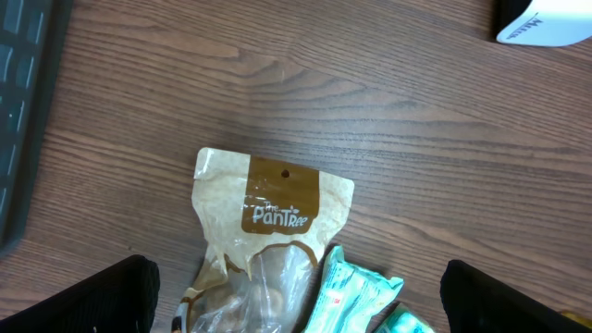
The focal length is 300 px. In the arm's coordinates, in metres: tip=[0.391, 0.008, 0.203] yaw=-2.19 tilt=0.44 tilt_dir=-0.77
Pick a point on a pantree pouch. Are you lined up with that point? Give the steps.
Pantree pouch: pixel (272, 204)
Spot straight below the gripper: (281, 203)
Offset right in the picture ≈ -0.008 m
Offset up in the picture ≈ -0.001 m
Picture right, in the arm's axes = (cos(yaw), sin(yaw)) = (cos(-2.19), sin(-2.19)) = (-0.580, -0.814)
Picture up, in the arm's axes = (-sin(yaw), cos(yaw)) = (0.814, -0.580)
Move = offset right * picture right + offset up * picture up = -0.008 * (-0.580, -0.814) + (-0.001) * (0.814, -0.580) = (0.004, 0.007) m
Target = tip + move = (0.391, 0.008) + (0.004, 0.007) = (0.395, 0.015) m
Distance to move = sqrt(0.004^2 + 0.007^2) = 0.008 m
Lined up (within 0.02 m)? 0.008 < 0.02, so yes
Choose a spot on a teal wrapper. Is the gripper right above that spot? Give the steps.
Teal wrapper: pixel (356, 292)
Spot straight below the gripper: (281, 203)
Offset right in the picture ≈ 0.070 m
Offset up in the picture ≈ -0.085 m
Picture right, in the arm's axes = (cos(yaw), sin(yaw)) = (cos(-2.19), sin(-2.19)) = (-0.580, -0.814)
Picture up, in the arm's axes = (-sin(yaw), cos(yaw)) = (0.814, -0.580)
Move = offset right * picture right + offset up * picture up = 0.070 * (-0.580, -0.814) + (-0.085) * (0.814, -0.580) = (-0.110, -0.008) m
Target = tip + move = (0.391, 0.008) + (-0.110, -0.008) = (0.281, 0.000) m
Distance to move = sqrt((-0.110)^2 + (-0.008)^2) = 0.110 m
Lined up (within 0.02 m)? 0.110 >= 0.02, so no
